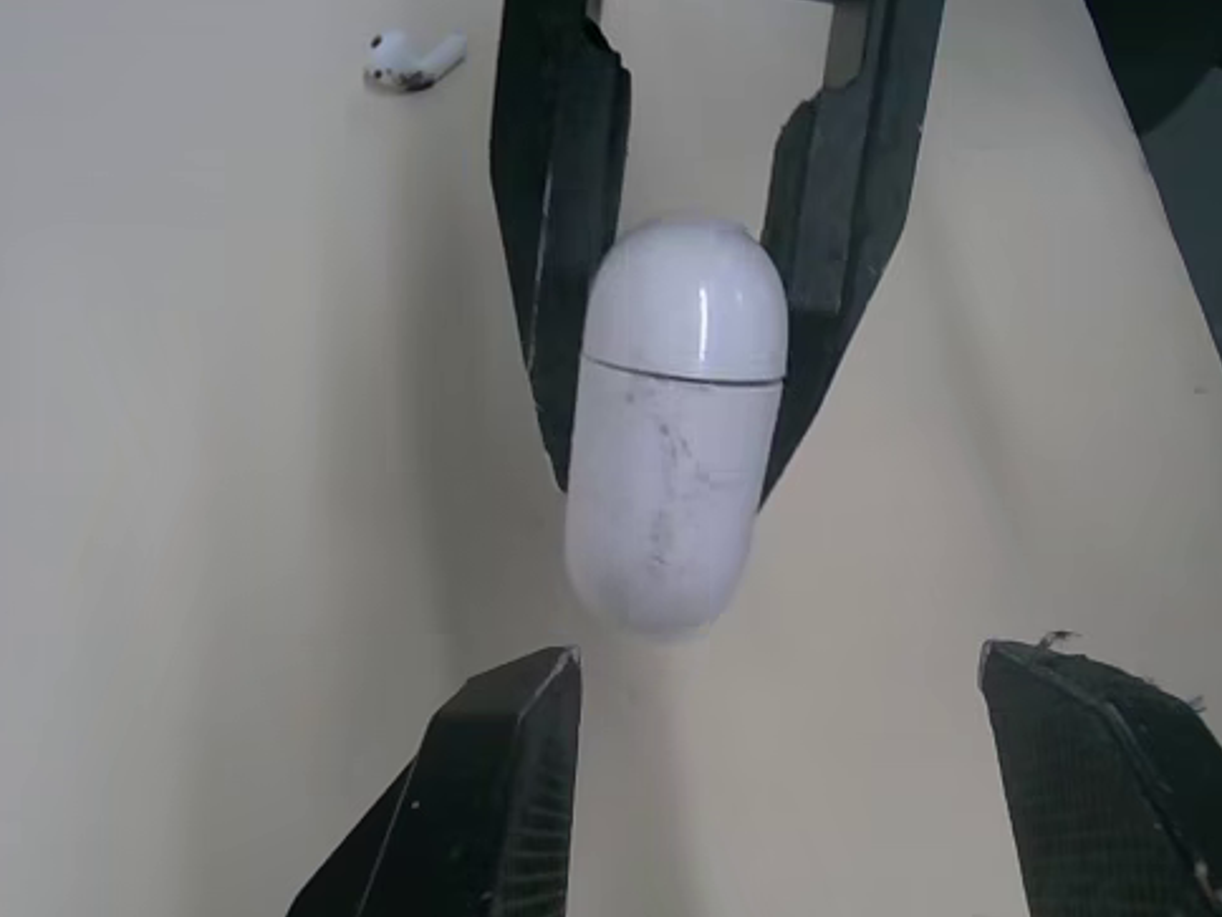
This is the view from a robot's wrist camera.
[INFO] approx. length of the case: 4cm
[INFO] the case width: 2cm
